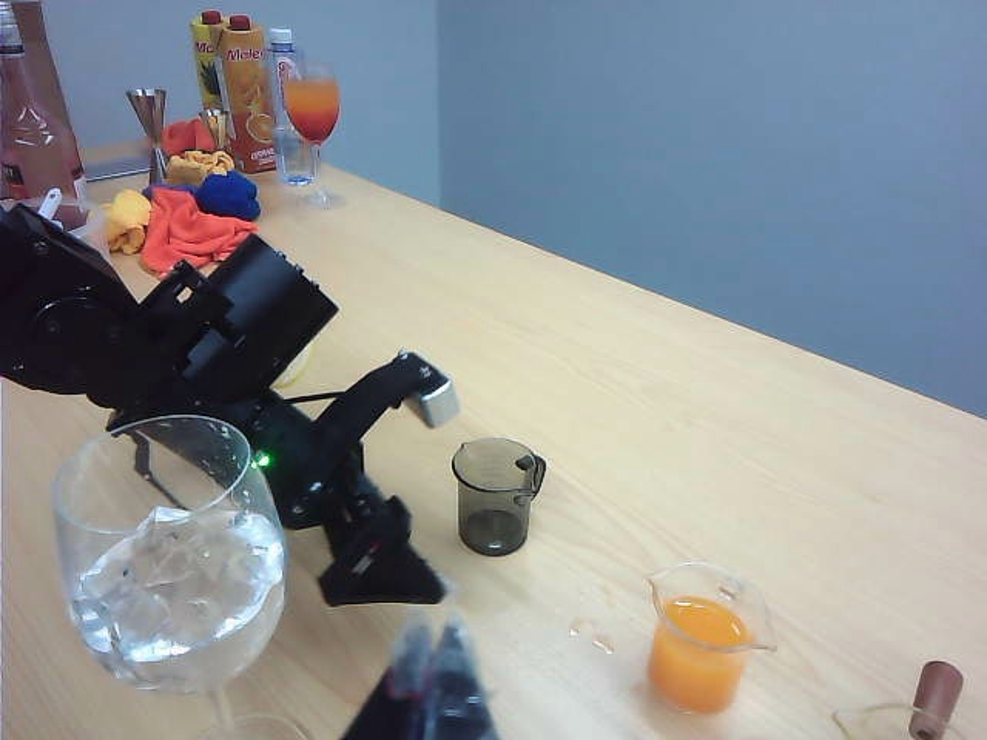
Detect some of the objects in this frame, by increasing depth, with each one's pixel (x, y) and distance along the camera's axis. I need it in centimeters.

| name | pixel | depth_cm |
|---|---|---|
| wine glass with ice | [171, 546] | 25.2 |
| glass of orange juice | [711, 618] | 38.9 |
| small dark measuring cup | [498, 480] | 48.2 |
| clear plastic bottle | [39, 153] | 81.2 |
| yellow cloth | [128, 215] | 86.8 |
| blue cloth | [232, 193] | 95.5 |
| yellow cloth | [190, 168] | 97.3 |
| metal jigger | [148, 104] | 98.4 |
| glass of orange cocktail | [310, 93] | 101.5 |
| red cloth | [178, 137] | 105.4 |
| metal jigger | [215, 119] | 107.8 |
| orange juice carton | [241, 53] | 110.4 |
| clear plastic bottle | [295, 164] | 113.3 |

